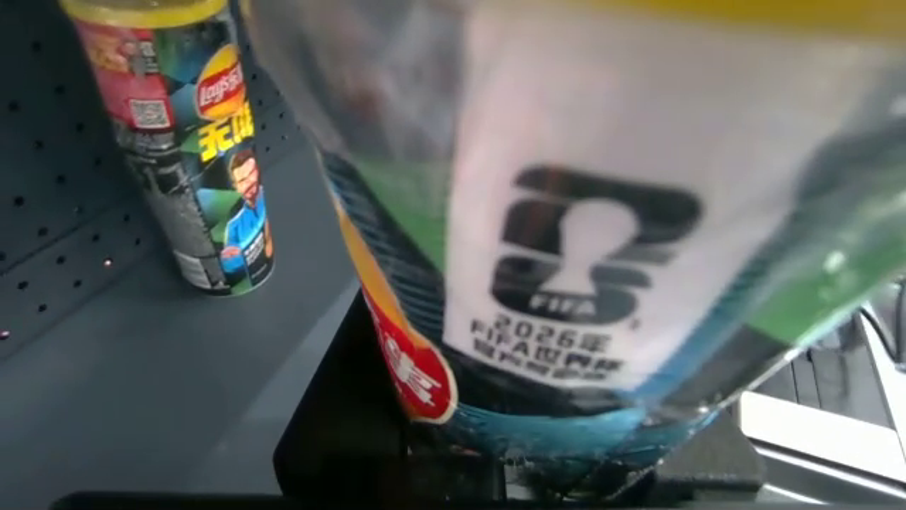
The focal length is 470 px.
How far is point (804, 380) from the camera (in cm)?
45.7
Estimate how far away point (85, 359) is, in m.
0.305
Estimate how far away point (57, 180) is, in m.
0.290
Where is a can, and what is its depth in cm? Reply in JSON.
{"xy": [162, 47], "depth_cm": 22.4}
